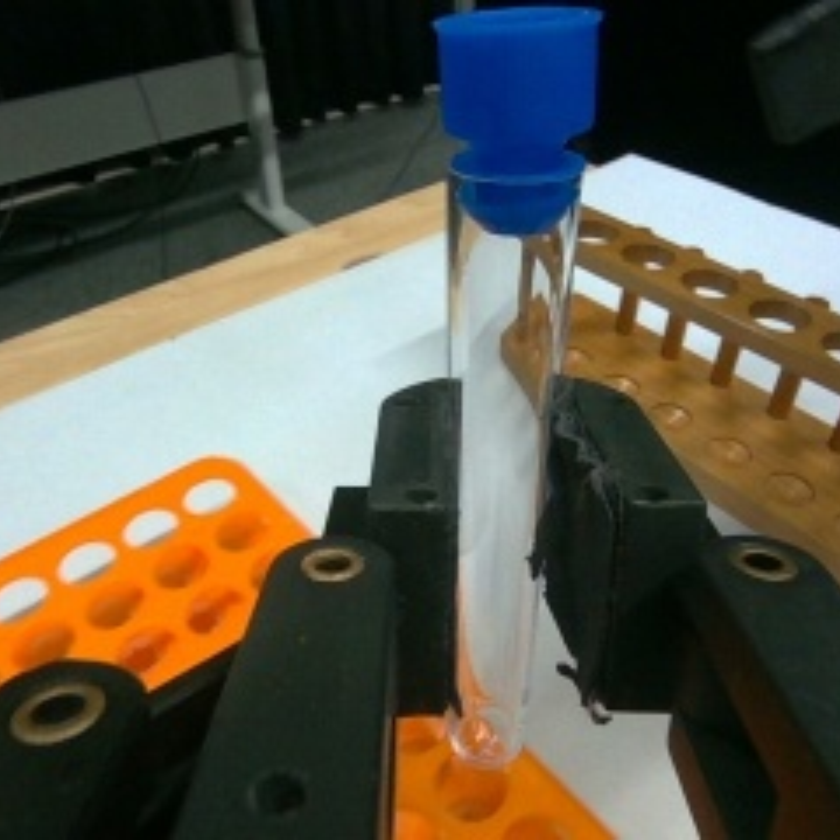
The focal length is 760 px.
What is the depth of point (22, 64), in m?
1.711
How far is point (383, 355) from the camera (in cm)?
41.2
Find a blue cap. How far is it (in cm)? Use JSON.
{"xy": [516, 50], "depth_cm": 5.9}
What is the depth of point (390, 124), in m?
2.423
